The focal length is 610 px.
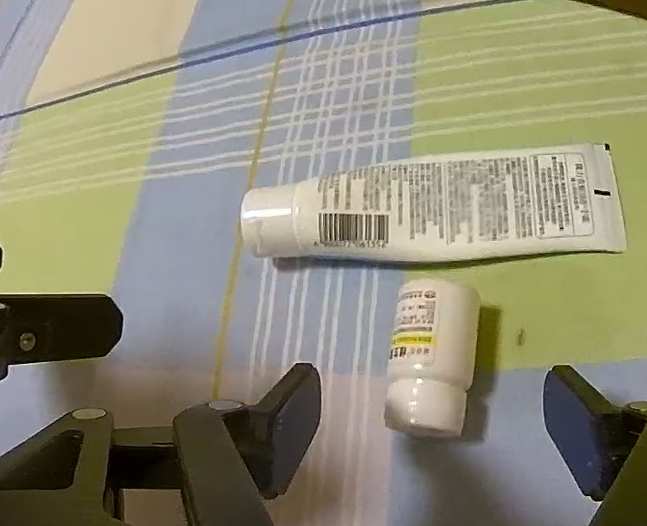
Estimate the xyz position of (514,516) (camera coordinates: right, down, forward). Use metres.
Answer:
(0.058, 0.082, 0.179)

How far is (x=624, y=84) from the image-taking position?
0.221 meters

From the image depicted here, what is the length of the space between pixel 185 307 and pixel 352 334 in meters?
0.082

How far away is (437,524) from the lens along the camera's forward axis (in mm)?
189

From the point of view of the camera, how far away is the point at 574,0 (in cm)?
24.7

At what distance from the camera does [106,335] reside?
0.180 metres

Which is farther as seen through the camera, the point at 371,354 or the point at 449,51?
the point at 449,51

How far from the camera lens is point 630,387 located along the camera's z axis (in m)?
0.179

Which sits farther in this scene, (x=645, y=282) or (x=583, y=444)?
(x=645, y=282)

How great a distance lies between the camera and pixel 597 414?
0.097 metres

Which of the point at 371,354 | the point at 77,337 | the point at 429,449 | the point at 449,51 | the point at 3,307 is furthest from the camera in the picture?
the point at 449,51

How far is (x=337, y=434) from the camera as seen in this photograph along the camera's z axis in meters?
0.216

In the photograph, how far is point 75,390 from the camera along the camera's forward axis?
279 millimetres

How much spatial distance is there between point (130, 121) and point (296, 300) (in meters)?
0.167

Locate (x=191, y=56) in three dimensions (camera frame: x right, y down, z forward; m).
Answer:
(-0.079, -0.117, 0.339)

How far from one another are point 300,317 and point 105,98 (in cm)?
21.2

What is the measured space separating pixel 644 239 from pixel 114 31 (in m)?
0.355

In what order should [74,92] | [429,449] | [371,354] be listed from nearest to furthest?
1. [429,449]
2. [371,354]
3. [74,92]

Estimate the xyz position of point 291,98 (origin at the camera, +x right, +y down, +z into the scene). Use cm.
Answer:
(-1.7, -7.9, 29.3)

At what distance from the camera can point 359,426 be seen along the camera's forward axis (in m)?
0.214

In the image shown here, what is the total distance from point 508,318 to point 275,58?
18.5cm

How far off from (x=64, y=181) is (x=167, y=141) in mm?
80
